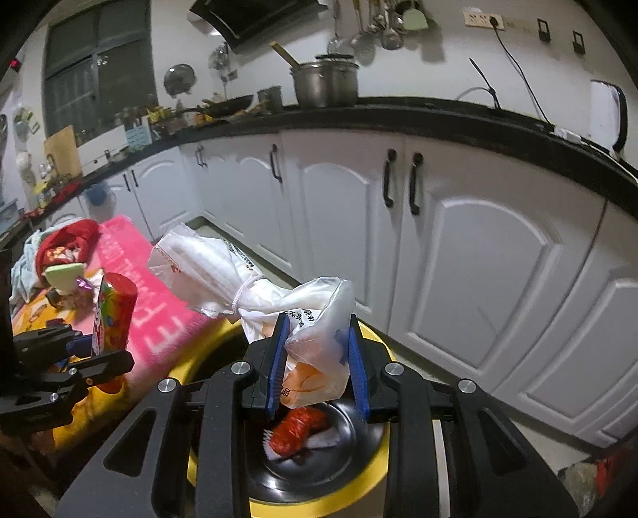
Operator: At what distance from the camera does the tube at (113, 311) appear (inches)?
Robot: 4.5 in
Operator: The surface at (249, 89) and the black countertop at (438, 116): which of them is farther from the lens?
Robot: the surface at (249, 89)
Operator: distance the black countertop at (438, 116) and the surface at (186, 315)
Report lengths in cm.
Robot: 46.9 cm
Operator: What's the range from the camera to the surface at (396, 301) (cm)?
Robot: 63.0 cm
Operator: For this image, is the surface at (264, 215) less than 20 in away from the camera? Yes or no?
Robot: no
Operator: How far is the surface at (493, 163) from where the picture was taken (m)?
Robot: 0.293 m
